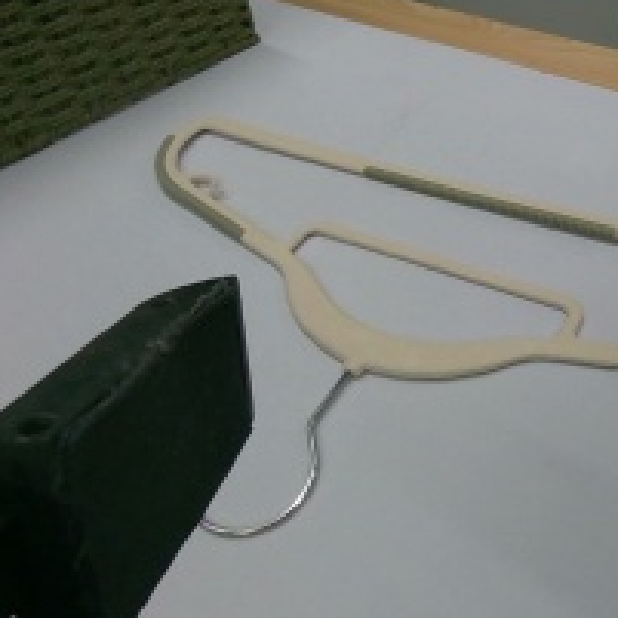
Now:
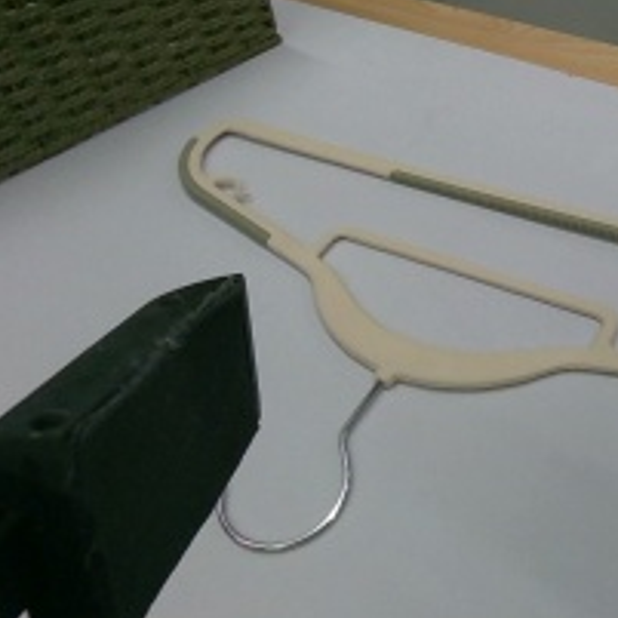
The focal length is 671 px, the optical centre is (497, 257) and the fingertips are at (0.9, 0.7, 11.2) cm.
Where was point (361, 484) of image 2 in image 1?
[329, 471]
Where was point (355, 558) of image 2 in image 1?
[324, 544]
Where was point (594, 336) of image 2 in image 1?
[559, 327]
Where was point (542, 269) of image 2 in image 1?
[510, 262]
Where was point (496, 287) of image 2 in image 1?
[466, 280]
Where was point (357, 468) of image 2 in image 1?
[325, 455]
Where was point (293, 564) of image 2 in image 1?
[262, 550]
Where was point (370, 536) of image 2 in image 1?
[339, 523]
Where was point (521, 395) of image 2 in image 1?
[487, 383]
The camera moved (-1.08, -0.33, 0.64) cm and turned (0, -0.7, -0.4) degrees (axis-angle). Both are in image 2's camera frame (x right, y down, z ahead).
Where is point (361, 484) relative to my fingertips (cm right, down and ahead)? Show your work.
Match in image 1: (329, 471)
Lens distortion: small
Corrected for the turn = (329, 471) rotated by (0, 0.7, 0.4) degrees = (336, 469)
Shift in x = 336 − 361 = -25 px
Pixels from centre = 336 − 497 = -161 px
Depth = (focal length × move right − pixels from centre × move ahead) / shift = (671 × (-1.08) − (-161) × 0.64) / (-25) = (-724.68 − (-103.04)) / (-25) = -621.64 / (-25) = 24.9 cm
Right of the camera = (x − centre x) × depth / focal length = (361 − 497) × 24.9 / 671 = -5.0 cm
Down from the camera = (y − centre y) × depth / focal length = (484 − 257) × 24.9 / 671 = 8.4 cm
Offset = (right, down, depth) − fingertips = (-5.0, 8.4, 24.9) − (0.9, 0.7, 11.2) = (-5.9, 7.7, 13.7) cm
Between the fingers? no
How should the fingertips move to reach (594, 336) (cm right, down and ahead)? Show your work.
Match in image 1: (559, 327)
Lens distortion: small
Corrected for the turn = (559, 327) rotated by (0, 0.7, 0.4) degrees = (567, 328)
Shift in x = 567 − 594 = -27 px
Pixels from centre = 567 − 497 = 70 px
Depth = (focal length × move right − pixels from centre × move ahead) / shift = (671 × (-1.08) − 70 × 0.64) / (-27) = (-724.68 − 44.8) / (-27) = -769.48 / (-27) = 28.5 cm
Right of the camera = (x − centre x) × depth / focal length = (594 − 497) × 28.5 / 671 = 4.1 cm
Down from the camera = (y − centre y) × depth / focal length = (336 − 257) × 28.5 / 671 = 3.4 cm
Offset = (right, down, depth) − fingertips = (4.1, 3.4, 28.5) − (0.9, 0.7, 11.2) = (3.2, 2.7, 17.3) cm
Between the fingers? no
